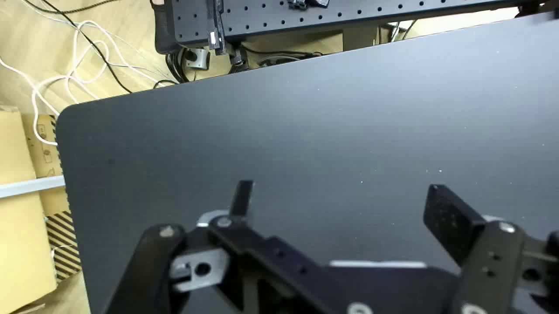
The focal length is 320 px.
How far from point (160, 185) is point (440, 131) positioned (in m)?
0.494

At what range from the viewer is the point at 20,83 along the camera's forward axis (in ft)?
5.152

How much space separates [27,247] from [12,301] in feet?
0.712

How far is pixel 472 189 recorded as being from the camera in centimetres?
49.7

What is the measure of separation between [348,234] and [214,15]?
0.449m

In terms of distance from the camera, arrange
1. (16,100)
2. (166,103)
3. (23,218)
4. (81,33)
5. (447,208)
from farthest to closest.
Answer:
(16,100) → (81,33) → (23,218) → (166,103) → (447,208)

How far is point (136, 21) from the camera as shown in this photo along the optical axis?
1434mm

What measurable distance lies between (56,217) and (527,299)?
1781 millimetres

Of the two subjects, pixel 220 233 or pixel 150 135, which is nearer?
pixel 220 233

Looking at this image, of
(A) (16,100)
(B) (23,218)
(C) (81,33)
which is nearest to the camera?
(B) (23,218)

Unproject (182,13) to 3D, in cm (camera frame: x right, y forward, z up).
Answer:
(-18.1, 58.5, 26.5)

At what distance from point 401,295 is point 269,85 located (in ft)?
1.607

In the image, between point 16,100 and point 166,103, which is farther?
point 16,100

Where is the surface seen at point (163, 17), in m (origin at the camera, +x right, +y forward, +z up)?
(-0.219, 0.599, 0.264)

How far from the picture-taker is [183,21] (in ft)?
1.926

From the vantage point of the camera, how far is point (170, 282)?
9.3 cm

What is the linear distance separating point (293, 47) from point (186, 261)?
119.6 centimetres

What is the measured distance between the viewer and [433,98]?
496 mm

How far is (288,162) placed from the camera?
0.549 m

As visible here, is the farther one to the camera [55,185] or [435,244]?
[55,185]

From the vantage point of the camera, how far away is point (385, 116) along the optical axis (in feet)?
1.680

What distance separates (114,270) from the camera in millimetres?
638

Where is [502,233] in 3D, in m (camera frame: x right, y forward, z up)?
(0.077, 0.111, -0.026)
